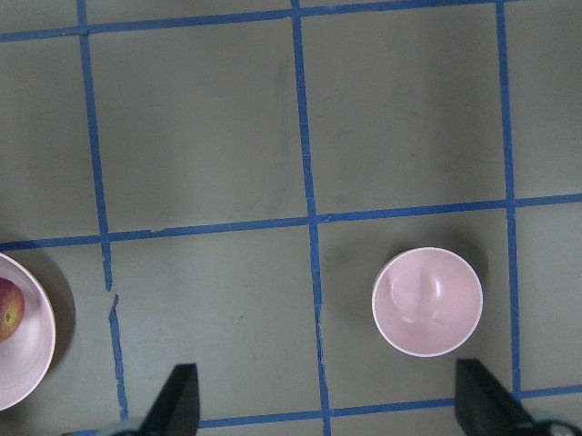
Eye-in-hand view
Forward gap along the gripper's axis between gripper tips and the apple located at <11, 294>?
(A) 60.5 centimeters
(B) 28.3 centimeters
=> B
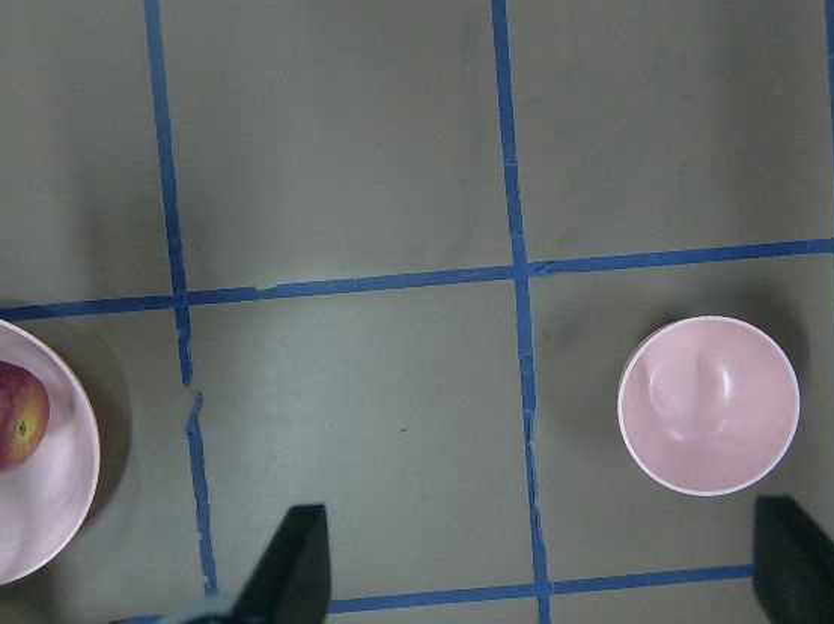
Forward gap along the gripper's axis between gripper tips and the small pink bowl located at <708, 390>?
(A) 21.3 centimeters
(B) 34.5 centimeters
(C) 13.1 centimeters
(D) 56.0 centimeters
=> B
